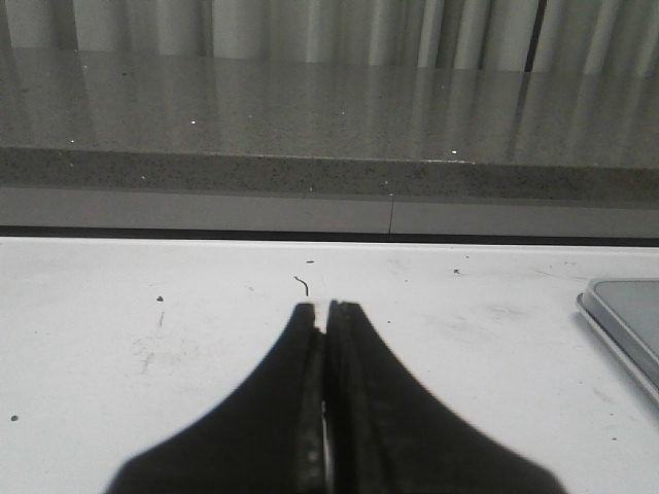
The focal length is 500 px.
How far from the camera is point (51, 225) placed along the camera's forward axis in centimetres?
52.5

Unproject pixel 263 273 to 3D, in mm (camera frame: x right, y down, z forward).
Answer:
(-64, 47, 481)

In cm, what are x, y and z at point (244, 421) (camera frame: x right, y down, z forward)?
(-1.2, 2.7, 6.9)

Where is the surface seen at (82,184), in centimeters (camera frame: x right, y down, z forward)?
(-24.5, -3.9, 50.5)

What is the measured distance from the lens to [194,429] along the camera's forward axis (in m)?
0.066

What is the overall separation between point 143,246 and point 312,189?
7.10 inches

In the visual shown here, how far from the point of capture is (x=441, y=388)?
35.6 centimetres

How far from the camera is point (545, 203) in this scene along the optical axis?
544mm

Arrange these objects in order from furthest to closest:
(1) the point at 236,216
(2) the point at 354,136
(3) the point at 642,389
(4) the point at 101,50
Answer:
1. (4) the point at 101,50
2. (2) the point at 354,136
3. (1) the point at 236,216
4. (3) the point at 642,389

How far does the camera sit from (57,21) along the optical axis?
3.435 ft

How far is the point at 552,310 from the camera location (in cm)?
45.0

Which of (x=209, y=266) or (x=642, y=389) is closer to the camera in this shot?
(x=642, y=389)

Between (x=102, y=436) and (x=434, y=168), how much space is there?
369 millimetres

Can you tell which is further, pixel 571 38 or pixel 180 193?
pixel 571 38

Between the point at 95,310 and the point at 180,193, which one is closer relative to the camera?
the point at 95,310

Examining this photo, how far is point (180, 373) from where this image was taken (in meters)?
0.357

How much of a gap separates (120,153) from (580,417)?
1.461ft

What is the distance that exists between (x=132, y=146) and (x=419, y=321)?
0.323m

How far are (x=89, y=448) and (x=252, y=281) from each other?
0.199 meters

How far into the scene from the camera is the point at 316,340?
0.356 feet

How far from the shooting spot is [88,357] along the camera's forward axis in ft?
1.199

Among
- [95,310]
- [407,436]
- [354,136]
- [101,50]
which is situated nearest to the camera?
[407,436]

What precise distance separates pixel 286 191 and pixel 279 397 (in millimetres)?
448
